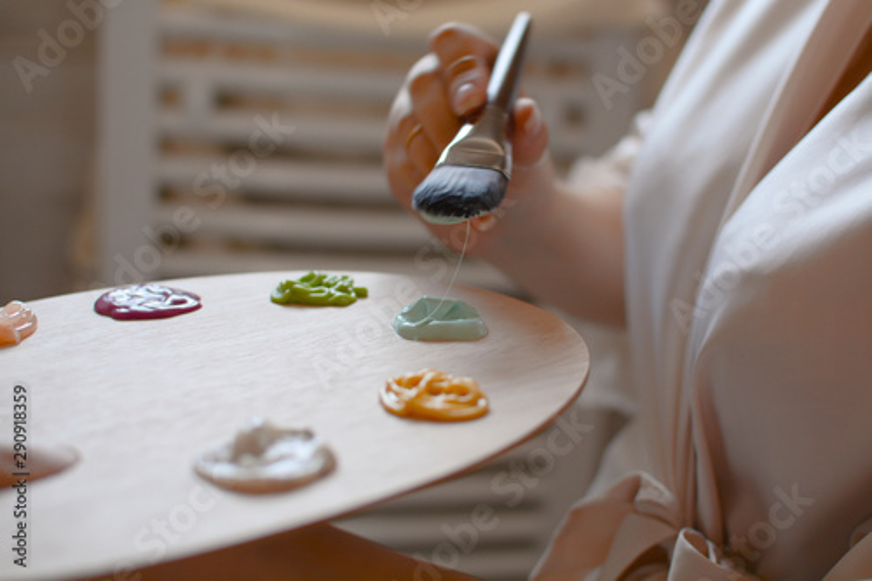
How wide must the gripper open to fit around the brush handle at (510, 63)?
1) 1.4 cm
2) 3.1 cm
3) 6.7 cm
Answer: 1)
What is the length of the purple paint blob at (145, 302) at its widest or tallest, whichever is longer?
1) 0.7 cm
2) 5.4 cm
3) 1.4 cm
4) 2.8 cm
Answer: 2)
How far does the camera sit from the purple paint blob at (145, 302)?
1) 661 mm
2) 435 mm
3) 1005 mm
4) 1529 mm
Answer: 1)
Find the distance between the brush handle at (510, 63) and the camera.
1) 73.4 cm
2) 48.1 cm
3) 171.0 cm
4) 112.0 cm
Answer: 1)
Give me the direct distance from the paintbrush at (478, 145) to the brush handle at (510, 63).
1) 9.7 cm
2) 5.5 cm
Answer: 1)
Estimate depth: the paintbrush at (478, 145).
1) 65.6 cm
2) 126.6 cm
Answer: 1)
